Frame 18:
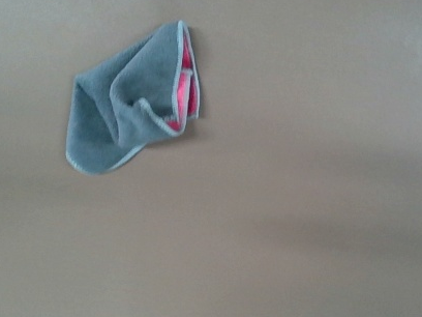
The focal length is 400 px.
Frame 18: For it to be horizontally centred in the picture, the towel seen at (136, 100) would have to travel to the right.
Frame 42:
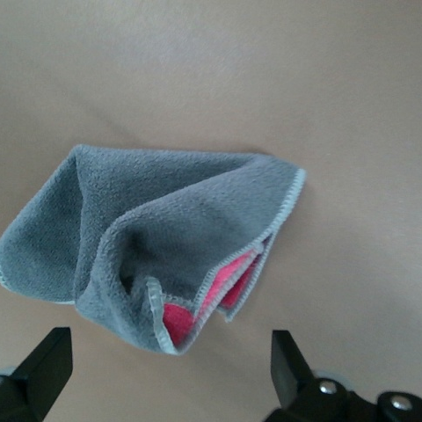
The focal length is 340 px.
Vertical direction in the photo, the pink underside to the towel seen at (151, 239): up.
